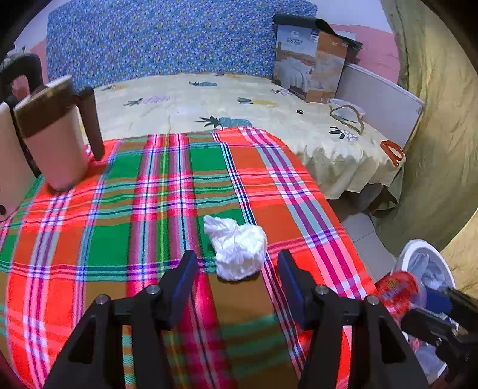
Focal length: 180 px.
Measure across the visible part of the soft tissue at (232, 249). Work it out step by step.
Actual size ≈ 4.2 cm
Opposite edges: (228, 281), (237, 222)
Apparent size = √((237 − 228)² + (281 − 222)²) = 60 px
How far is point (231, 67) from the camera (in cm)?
101.0
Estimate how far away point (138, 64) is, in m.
0.77
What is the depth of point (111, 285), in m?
0.11
